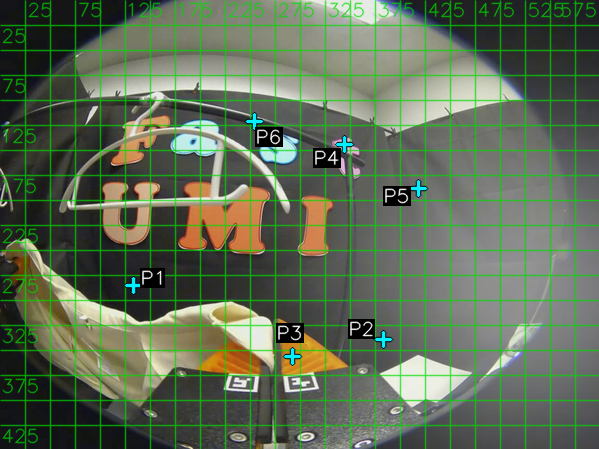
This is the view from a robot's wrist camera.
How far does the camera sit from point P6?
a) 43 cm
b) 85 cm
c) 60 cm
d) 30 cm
d

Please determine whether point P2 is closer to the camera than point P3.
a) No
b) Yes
a

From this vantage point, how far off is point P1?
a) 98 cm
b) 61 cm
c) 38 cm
b

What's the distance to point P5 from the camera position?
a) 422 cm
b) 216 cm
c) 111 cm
c

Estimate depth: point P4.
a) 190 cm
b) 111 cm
b

